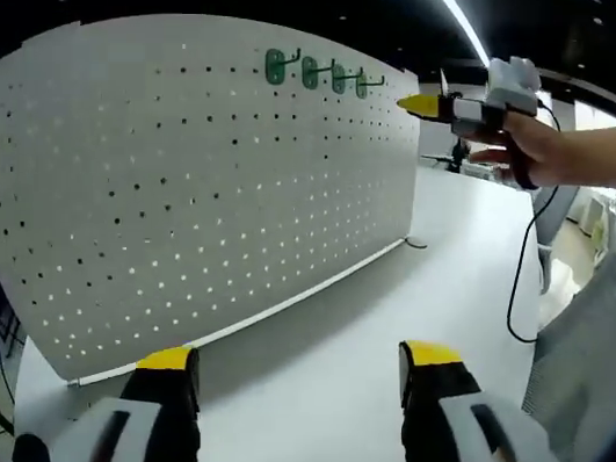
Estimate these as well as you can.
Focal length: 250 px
The spot at pixel (x=312, y=178): less than 0.41m from camera?
yep
Work out how far the spot at pixel (x=314, y=44) is from the camera's viewpoint. Use m. Number only.
0.248
Camera-to-spot at pixel (x=397, y=376) range (m)? Number only.
0.230
